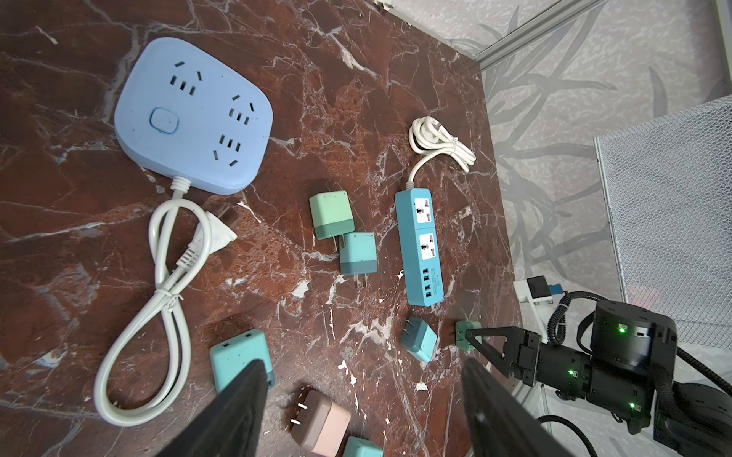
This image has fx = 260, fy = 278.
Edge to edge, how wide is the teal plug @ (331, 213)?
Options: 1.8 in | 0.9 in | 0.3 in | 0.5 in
1.8 in
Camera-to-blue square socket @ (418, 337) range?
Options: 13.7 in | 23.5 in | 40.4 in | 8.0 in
13.7 in
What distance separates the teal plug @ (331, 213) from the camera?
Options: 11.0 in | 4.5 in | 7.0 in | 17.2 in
11.0 in
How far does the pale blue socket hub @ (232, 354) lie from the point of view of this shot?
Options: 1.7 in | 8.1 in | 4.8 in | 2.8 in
8.1 in
